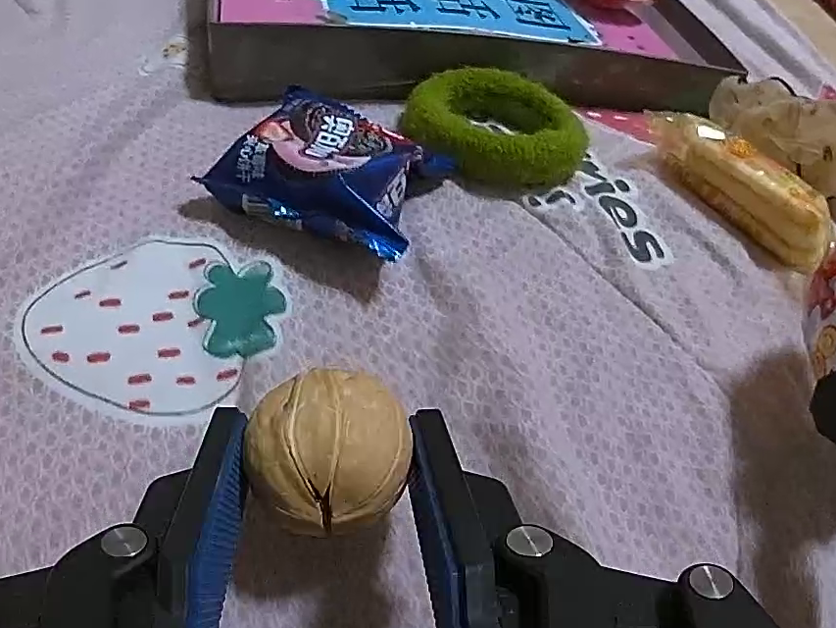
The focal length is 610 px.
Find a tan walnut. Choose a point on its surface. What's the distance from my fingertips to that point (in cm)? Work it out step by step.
Where the fingertips would meet: pixel (332, 426), depth ≈ 13.1 cm
Tan walnut: pixel (327, 449), depth ≈ 10.2 cm
Forward = object depth - fingertip depth = 10.2 - 13.1 = -2.9 cm
Right of the fingertips ≈ -0.1 cm
Down from the fingertips ≈ -0.3 cm
Distance = sqrt(forward^2 + right^2 + down^2) = sqrt((-2.9)^2 + (-0.1)^2 + (-0.3)^2) = 2.9 cm
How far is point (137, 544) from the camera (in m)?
0.08
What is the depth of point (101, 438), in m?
0.14
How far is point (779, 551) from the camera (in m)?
0.12
